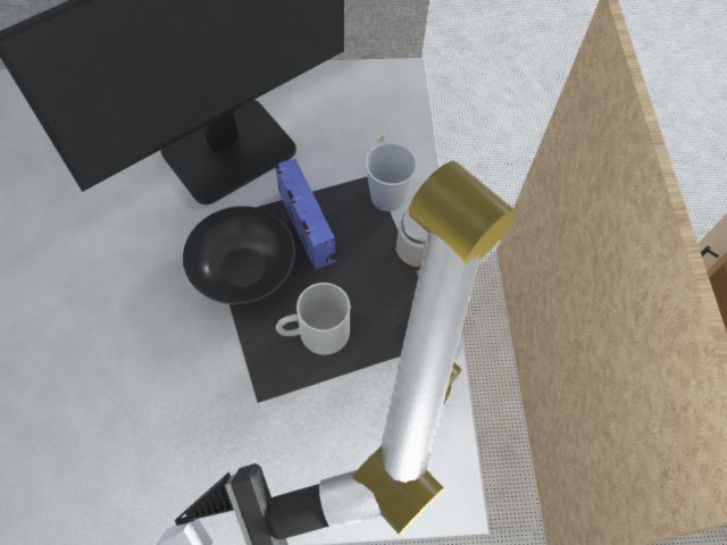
**Depth of the box at pixel (306, 214) from the viewer, in inches? Round it. Spell it out.**
Forty-five inches.

**distance camera the monitor at pixel (168, 83)
Report lengths in inches. Round it. Spell it out.**
Forty-two inches.

**How much distance separates the camera from pixel (197, 199), in inches? Round it. Spell it out.**
Forty-nine inches.

**Going by depth from the camera, is pixel (95, 538) the nearer one relative to the bowl at pixel (239, 254)?**
Yes.

**Can you tell how far the mug at pixel (320, 313) is from the camera, in inches? Round it. Spell it out.**
Forty-six inches.

**Of pixel (418, 89) and pixel (189, 1), which one is farther from the camera?**
Pixel (418, 89).

**Can you tell if pixel (234, 141) is more than 110 inches away from the camera?**
No.

**From this vantage point, how far off is pixel (631, 450), in inches? Round it. Spell it out.**
Fifty-one inches.

